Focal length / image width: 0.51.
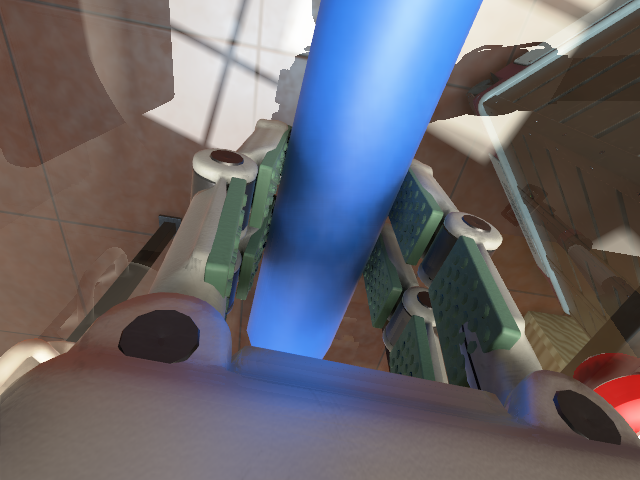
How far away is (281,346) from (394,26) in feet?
0.406

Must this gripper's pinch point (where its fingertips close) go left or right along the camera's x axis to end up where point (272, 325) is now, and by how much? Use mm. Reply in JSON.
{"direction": "left", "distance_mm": 24}

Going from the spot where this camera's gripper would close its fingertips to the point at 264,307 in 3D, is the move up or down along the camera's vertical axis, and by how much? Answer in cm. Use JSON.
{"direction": "down", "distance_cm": 3.8}

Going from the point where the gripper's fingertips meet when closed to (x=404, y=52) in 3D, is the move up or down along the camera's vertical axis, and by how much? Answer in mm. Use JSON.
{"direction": "up", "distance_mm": 39}

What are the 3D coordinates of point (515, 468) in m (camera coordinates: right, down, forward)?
(0.020, 0.024, 0.034)

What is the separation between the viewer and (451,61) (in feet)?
0.302

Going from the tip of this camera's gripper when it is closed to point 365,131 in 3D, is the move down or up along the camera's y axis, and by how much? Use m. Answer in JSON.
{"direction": "up", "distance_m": 0.022}

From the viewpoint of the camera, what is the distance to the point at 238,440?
0.097ft

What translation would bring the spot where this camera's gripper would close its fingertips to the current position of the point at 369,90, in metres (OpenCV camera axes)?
(0.010, -0.031, -0.039)

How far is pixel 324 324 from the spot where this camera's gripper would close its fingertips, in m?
0.046

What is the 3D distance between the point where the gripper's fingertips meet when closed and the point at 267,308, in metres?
0.048

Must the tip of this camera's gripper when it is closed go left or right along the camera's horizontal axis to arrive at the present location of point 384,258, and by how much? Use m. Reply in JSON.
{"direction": "right", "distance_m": 0.020}

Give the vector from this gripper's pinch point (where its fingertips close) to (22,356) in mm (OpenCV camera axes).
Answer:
(-185, 80, 75)

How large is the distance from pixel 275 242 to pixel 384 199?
44 mm

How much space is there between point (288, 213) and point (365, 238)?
0.029m

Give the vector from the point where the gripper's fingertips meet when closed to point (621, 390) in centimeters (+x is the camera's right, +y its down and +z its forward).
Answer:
(23.2, 12.6, 13.2)

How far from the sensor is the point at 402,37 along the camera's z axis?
0.270 feet

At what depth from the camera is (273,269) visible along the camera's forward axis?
0.132 meters

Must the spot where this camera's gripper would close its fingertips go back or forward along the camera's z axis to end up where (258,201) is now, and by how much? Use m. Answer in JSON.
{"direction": "back", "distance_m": 0.034}

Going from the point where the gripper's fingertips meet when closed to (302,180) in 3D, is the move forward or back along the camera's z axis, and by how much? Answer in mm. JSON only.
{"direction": "back", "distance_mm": 19}
